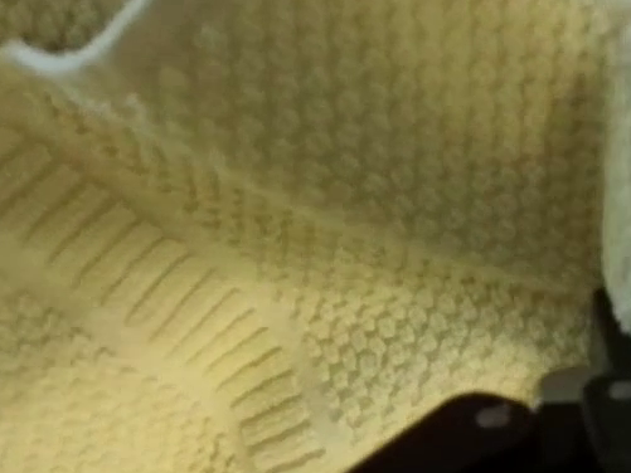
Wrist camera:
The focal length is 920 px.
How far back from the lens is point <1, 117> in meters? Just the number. 0.173
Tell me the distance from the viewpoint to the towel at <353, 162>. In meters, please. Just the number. 0.163
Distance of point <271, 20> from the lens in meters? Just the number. 0.147
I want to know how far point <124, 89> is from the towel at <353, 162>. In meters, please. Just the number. 0.038
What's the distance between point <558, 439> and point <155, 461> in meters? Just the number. 0.109
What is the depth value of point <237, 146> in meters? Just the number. 0.162
